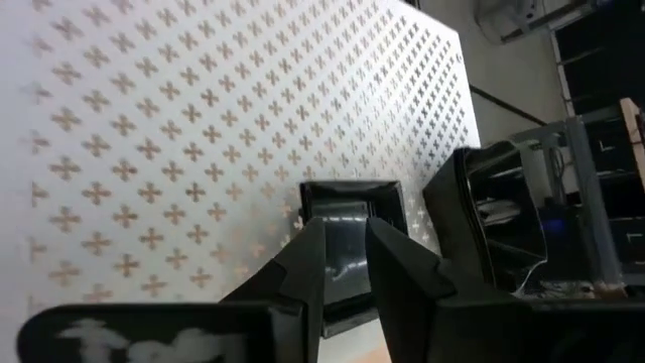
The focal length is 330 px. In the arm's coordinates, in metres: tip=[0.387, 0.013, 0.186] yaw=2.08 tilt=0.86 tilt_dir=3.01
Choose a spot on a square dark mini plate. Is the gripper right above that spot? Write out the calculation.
Square dark mini plate: at (344, 202)
Going straight down, the gripper lands at: (284, 246)
Error right in the picture ≈ 0.018 m
Error up in the picture ≈ 0.018 m
Picture right, in the arm's axes = (cos(yaw), sin(yaw)) = (cos(2.08), sin(2.08)) = (-0.487, 0.873)
Picture up, in the arm's axes = (-sin(yaw), cos(yaw)) = (-0.873, -0.487)
Move = error right × picture right + error up × picture up = 0.018 × (-0.487, 0.873) + 0.018 × (-0.873, -0.487) = (-0.024, 0.007) m
Target = tip + move = (0.387, 0.013) + (-0.024, 0.007) = (0.363, 0.020) m
Length of the move = √((-0.024)² + 0.007²) = 0.025 m
Lined up (within 0.02 m)? 0.025 ≥ 0.02, so no
